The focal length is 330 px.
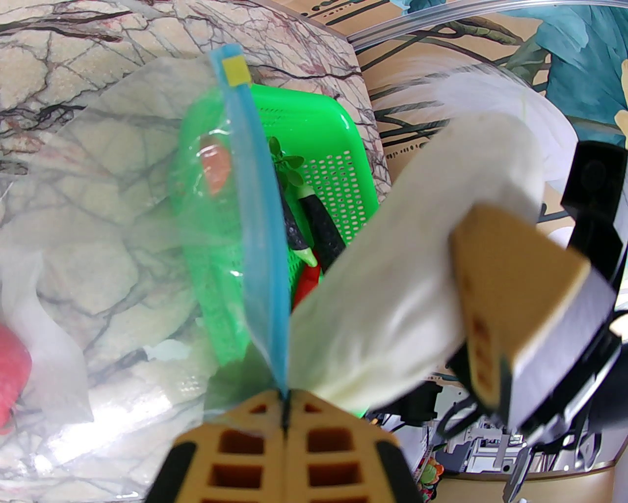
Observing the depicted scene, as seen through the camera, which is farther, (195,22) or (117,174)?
(195,22)

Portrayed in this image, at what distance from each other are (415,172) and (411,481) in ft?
0.292

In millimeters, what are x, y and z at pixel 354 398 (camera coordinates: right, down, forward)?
(22, 50, 94)

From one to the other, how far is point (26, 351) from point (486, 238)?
284 mm

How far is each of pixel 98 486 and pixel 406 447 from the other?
83.3 cm

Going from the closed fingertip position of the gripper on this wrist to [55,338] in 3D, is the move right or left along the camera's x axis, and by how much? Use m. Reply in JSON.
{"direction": "left", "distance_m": 0.176}

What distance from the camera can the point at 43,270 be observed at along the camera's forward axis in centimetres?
19.9

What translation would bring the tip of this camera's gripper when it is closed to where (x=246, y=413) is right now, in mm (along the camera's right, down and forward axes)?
(-5, -2, -17)

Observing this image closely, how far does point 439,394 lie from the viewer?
1.498ft

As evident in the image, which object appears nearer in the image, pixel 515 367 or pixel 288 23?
pixel 515 367

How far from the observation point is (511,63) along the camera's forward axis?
1.645 feet

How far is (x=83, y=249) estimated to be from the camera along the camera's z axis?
0.227 m

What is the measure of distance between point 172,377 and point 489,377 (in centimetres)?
27.6

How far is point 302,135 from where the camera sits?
1.293 feet

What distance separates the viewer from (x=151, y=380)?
0.260m

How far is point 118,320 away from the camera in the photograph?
0.807 feet

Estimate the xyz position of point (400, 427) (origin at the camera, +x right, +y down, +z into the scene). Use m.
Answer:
(0.290, 0.465, 0.682)

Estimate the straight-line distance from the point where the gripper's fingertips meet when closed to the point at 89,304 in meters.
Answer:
0.206

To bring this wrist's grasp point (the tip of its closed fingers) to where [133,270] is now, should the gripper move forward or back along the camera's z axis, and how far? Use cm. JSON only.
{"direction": "forward", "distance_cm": 16.0}

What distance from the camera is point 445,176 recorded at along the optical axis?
92 mm

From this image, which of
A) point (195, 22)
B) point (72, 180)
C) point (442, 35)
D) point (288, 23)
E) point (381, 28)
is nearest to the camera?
point (72, 180)

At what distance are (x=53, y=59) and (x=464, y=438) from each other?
179.6 centimetres

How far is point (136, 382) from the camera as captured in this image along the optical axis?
248 millimetres

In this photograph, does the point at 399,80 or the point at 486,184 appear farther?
the point at 399,80

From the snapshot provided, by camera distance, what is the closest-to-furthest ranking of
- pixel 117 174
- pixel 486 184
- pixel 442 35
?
pixel 486 184
pixel 117 174
pixel 442 35

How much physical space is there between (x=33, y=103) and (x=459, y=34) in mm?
806

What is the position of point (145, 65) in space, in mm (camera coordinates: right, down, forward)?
(-144, -182, 278)
